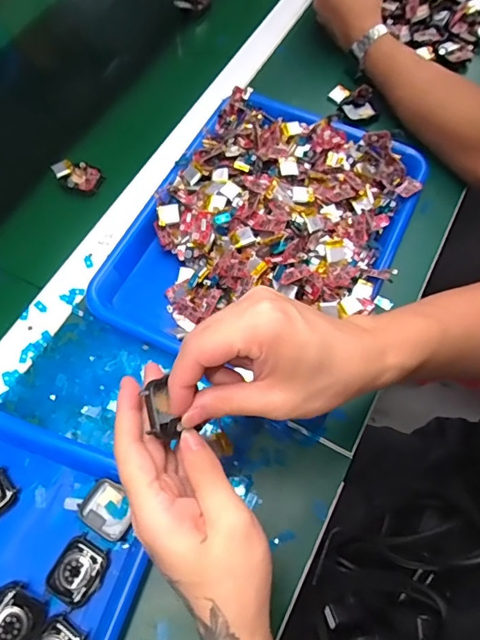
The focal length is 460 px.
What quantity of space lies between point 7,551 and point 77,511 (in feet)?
0.21

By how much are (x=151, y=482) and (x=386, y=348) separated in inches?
6.39

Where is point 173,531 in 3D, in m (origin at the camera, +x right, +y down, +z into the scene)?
(-0.034, 0.109, 0.233)

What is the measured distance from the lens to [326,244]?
0.44 m

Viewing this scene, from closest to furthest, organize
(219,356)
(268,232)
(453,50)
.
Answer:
(219,356), (268,232), (453,50)

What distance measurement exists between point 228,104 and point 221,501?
0.45m

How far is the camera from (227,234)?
43.5 centimetres

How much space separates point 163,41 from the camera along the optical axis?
1227 mm

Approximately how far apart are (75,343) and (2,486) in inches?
5.46

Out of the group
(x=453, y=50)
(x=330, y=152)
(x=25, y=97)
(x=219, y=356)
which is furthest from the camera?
(x=25, y=97)

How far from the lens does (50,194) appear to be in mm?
510

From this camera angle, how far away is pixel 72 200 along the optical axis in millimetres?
513

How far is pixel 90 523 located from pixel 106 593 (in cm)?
5.4

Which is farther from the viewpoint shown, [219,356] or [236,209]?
[236,209]

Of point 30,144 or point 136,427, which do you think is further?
point 30,144

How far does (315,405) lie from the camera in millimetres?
262

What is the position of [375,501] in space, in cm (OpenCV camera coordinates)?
(13.5, 18.1, 45.3)

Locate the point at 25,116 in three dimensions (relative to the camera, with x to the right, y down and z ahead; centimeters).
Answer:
(-37.6, -35.6, 79.9)

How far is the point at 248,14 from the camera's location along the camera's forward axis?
2.358ft

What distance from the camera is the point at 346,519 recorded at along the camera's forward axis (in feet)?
1.44

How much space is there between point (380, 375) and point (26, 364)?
32.0cm

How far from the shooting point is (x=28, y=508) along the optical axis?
1.204 feet
